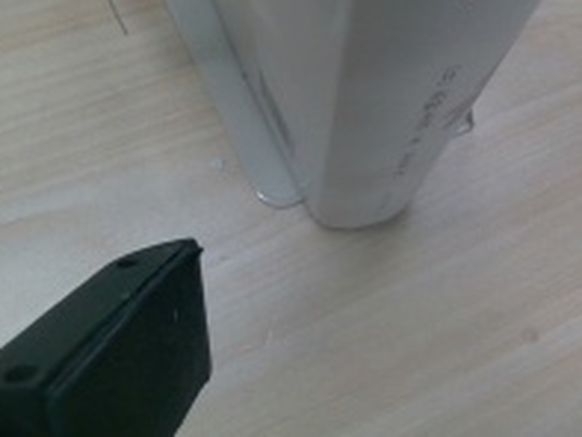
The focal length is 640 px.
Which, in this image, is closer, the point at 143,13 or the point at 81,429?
the point at 81,429

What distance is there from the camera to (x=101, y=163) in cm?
23.4

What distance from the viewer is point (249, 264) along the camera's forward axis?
225 millimetres

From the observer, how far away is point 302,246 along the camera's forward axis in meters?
0.227

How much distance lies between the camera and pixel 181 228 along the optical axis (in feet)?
0.748

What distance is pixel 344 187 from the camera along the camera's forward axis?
18.7 cm

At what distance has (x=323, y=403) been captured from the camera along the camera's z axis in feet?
0.698

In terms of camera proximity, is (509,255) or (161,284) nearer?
(161,284)

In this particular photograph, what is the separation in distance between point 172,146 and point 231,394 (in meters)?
0.088

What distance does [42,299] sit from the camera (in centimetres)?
22.1

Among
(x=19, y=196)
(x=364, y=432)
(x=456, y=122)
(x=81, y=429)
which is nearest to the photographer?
(x=81, y=429)

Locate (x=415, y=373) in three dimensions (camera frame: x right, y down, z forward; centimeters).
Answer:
(4.3, 5.3, 21.5)

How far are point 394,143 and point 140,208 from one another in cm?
10.6

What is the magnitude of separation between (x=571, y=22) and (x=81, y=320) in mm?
243

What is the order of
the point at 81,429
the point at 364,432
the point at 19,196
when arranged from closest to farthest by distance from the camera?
the point at 81,429, the point at 364,432, the point at 19,196

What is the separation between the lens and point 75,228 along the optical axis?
0.228 m

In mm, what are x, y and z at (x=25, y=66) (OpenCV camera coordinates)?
(-89, -52, 243)

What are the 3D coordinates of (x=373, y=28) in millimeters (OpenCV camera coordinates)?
(15, -33, 112)

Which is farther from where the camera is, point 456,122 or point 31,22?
point 31,22

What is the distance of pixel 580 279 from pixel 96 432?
198 millimetres

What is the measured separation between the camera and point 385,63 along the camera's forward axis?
121mm

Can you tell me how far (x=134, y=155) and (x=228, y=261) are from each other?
49mm
